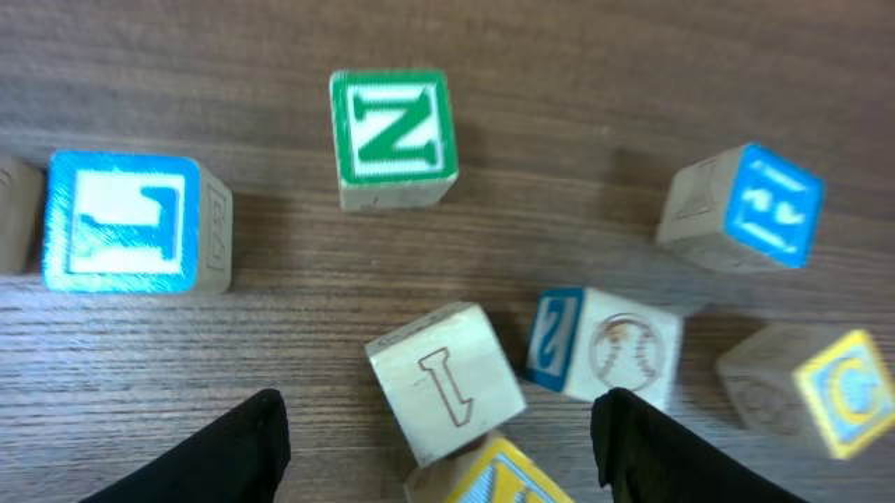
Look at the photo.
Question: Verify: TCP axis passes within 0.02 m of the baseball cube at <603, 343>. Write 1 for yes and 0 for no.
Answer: 0

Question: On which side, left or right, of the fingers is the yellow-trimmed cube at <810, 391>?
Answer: right

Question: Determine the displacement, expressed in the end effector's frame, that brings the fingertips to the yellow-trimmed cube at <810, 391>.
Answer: right by 0.106 m / down by 0.022 m / forward by 0.029 m

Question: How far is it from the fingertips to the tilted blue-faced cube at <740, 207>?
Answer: 0.104 m

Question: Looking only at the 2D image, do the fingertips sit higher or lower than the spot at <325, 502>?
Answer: higher

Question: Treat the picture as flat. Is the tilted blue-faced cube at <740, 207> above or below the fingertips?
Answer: above

